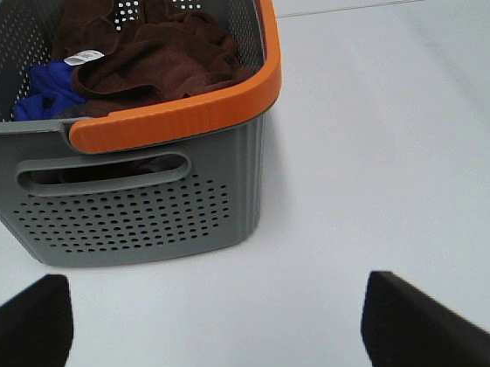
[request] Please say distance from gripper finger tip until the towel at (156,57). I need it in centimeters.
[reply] Close to 39.6 centimeters.
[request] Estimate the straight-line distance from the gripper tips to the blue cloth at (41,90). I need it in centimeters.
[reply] The fingertips are 42.7 centimeters from the blue cloth at (41,90).
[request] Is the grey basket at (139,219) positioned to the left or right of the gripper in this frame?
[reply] Pretty sure it's left.
